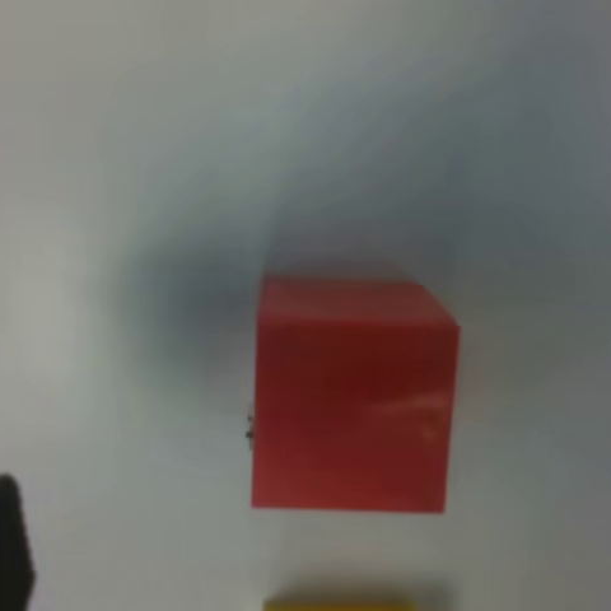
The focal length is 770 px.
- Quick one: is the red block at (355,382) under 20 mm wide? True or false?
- False.
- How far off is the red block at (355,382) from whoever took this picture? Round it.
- 6 in.
